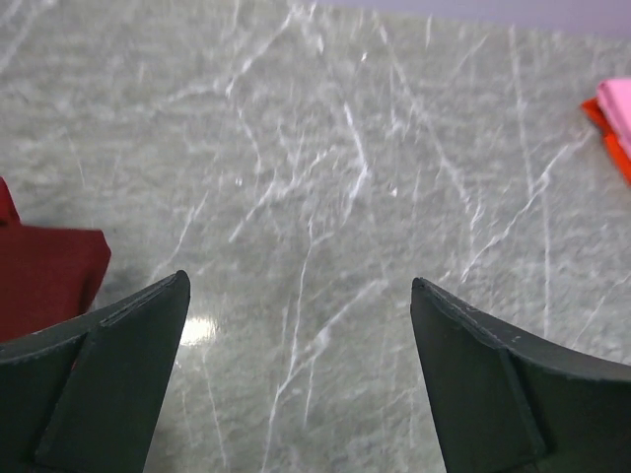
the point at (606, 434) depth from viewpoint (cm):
5.4
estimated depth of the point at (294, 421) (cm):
34.2
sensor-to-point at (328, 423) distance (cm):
34.8
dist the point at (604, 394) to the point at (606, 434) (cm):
0.9
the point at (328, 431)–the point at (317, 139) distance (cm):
30.6
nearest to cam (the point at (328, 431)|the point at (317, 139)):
point at (328, 431)
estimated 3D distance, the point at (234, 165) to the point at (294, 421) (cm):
25.9
